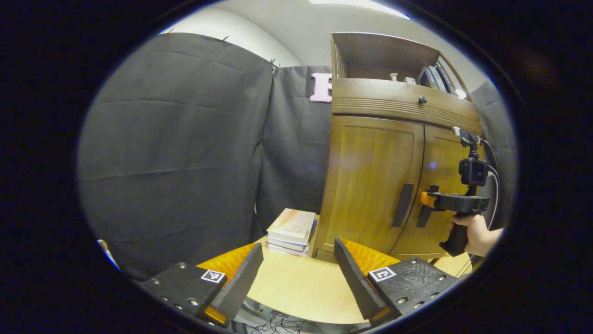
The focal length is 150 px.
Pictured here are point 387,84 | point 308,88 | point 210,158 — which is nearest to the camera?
point 387,84

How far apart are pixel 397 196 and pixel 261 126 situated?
0.98 m

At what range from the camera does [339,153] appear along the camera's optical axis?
1.410 feet

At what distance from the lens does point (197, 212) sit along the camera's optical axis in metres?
0.68

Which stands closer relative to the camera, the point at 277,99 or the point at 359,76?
the point at 359,76

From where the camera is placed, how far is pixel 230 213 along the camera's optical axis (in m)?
0.86

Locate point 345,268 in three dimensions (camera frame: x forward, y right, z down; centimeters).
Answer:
(9.8, 4.4, 10.0)

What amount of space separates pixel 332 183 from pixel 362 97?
1.079 ft

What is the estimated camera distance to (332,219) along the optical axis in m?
0.47

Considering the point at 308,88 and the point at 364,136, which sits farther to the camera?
the point at 308,88

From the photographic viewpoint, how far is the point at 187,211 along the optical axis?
2.068 ft

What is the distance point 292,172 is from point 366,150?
0.70 meters

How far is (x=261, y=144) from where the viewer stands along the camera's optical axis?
106.7 centimetres

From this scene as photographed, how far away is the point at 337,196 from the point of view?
0.45 metres

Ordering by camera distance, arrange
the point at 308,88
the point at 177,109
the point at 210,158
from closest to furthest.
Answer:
the point at 177,109
the point at 210,158
the point at 308,88

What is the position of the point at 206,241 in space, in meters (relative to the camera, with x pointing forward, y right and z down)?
(0.706, -0.563, 0.512)

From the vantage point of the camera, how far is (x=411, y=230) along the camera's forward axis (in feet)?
1.10

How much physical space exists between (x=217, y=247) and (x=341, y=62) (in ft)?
4.55

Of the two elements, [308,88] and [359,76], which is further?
[308,88]

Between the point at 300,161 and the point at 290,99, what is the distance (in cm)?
55.4

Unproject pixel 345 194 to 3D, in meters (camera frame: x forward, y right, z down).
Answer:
(0.437, 0.153, 0.087)

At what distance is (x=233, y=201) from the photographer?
87.8 centimetres

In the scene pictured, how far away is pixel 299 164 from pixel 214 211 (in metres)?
0.67
